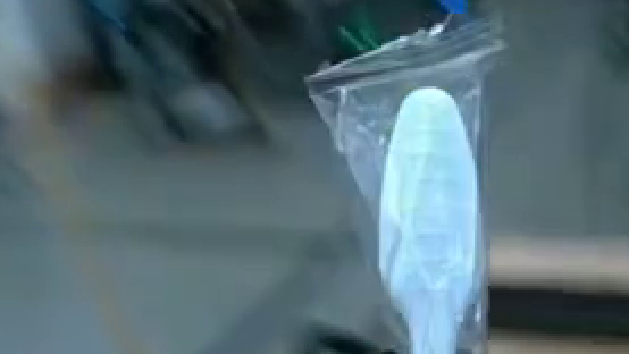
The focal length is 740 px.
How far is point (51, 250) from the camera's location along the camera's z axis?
3347 millimetres

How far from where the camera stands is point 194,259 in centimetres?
291.8

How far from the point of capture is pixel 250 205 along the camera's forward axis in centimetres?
333.3

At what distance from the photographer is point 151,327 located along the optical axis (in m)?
2.478
